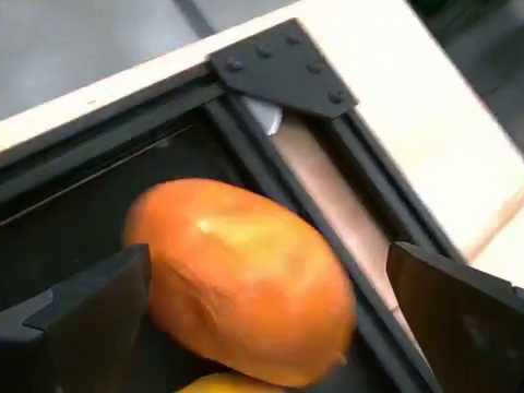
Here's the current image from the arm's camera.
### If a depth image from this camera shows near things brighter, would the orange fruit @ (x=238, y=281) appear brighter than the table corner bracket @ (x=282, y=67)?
Yes.

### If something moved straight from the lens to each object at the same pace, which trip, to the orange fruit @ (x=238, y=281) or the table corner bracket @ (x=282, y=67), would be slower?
The table corner bracket.

